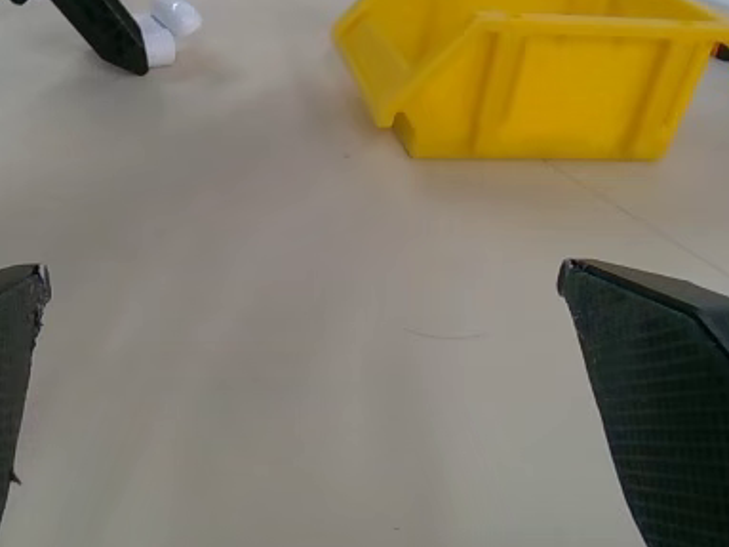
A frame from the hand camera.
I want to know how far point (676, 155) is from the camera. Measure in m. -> 0.440
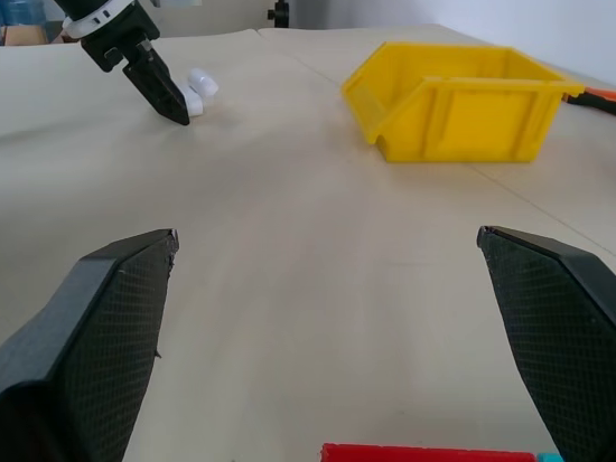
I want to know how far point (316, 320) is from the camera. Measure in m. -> 0.236
